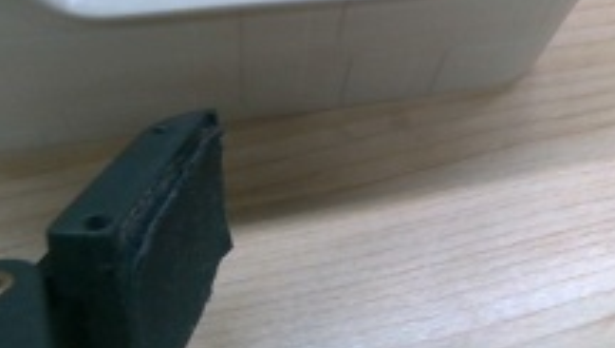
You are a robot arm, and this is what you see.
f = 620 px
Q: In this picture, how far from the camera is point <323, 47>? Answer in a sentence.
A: The camera sees point <323, 47> at a depth of 14 centimetres.
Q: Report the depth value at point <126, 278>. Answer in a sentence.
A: In this image, the depth of point <126, 278> is roughly 7 centimetres.
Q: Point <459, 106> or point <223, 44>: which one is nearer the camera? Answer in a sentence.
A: Of point <459, 106> and point <223, 44>, the lower depth value goes to point <223, 44>.
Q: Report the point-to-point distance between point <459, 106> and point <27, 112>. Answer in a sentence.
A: Going straight from point <459, 106> to point <27, 112> covers 11 centimetres.
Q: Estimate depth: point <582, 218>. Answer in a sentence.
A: Point <582, 218> appears at a camera distance of 15 centimetres.
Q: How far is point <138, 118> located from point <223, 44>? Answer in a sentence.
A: The direct distance between point <138, 118> and point <223, 44> works out to 3 centimetres.
